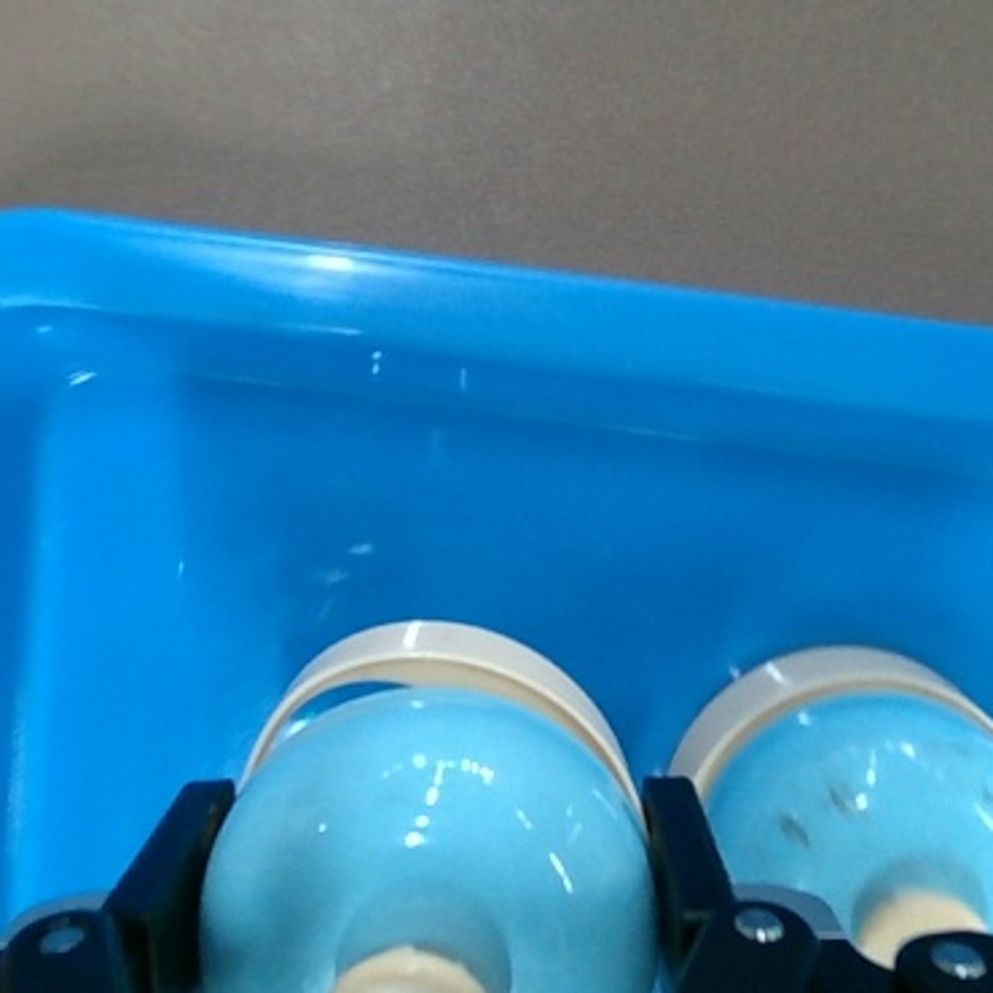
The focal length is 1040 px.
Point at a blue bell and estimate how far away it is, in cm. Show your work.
Location: (422, 857)
Edges: (213, 852), (648, 852)
Span in pixels = 648 − 213 = 435 px
Real span ≈ 5.3 cm
Distance from the camera = focal length × real span ÷ span in pixels = 1040 × 5.3 ÷ 435 = 12.7 cm
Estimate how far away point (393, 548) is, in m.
0.186
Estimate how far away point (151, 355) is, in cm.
17.8
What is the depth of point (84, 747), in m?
0.191
